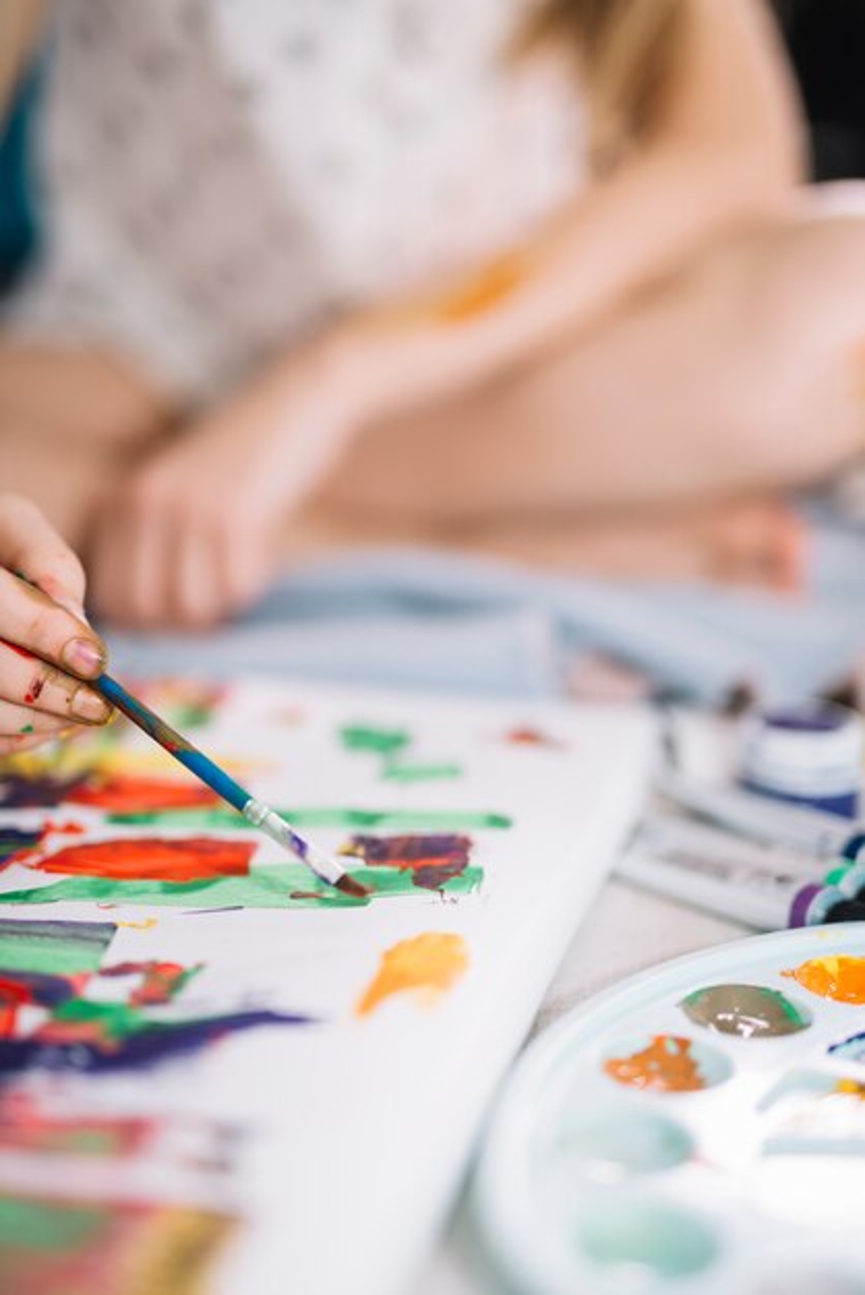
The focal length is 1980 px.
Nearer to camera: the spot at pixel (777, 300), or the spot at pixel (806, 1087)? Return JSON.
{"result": "spot at pixel (806, 1087)"}

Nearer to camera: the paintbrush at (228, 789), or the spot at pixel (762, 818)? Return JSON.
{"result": "paintbrush at (228, 789)"}

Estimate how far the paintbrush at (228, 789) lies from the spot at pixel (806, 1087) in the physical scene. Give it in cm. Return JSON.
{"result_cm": 15.2}

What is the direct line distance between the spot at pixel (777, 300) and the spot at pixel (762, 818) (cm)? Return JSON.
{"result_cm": 22.7}

